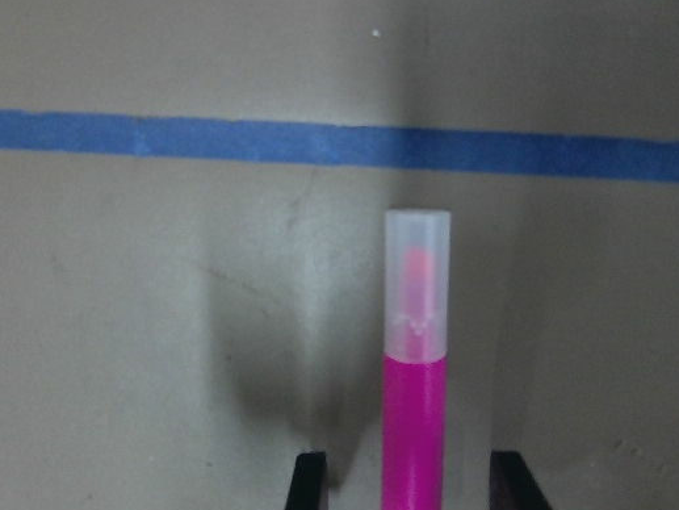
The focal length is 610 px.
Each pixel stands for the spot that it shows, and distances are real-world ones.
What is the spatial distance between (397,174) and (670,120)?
6.6cm

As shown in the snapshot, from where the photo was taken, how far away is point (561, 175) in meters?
0.148

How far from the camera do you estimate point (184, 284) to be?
0.160 metres

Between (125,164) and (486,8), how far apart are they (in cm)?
9.7

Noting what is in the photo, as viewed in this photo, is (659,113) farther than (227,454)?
No

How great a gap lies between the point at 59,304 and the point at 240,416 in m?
0.056

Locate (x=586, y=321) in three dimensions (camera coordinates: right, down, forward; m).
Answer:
(0.063, 0.017, 0.152)

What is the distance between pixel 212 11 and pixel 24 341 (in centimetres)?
9.9

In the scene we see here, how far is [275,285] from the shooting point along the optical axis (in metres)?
0.158

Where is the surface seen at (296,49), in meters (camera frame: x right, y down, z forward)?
(-0.010, -0.050, 0.149)

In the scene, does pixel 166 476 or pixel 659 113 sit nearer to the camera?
pixel 659 113

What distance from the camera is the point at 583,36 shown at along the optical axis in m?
0.143

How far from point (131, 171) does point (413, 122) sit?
7.2 cm

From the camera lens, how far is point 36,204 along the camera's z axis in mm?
160

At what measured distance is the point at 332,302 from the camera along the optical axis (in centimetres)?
15.7

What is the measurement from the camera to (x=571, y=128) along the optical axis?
0.146m

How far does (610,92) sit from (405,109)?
0.161ft

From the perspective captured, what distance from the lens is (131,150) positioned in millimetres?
156

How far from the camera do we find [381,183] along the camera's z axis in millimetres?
152

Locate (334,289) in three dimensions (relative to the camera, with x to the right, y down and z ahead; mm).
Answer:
(-1, 9, 157)
